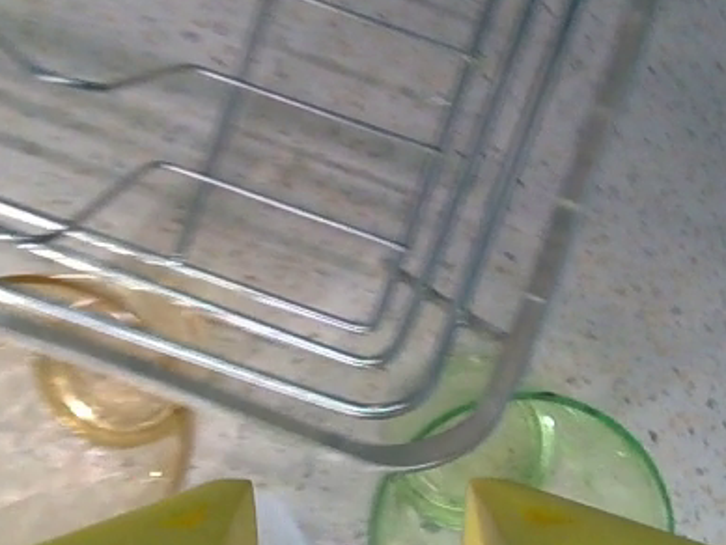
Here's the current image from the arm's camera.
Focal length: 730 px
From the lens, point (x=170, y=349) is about 246 mm away.
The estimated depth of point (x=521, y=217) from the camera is 247 mm.
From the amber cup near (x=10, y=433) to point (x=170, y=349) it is 62 mm.
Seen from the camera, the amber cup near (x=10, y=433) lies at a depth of 246 mm.
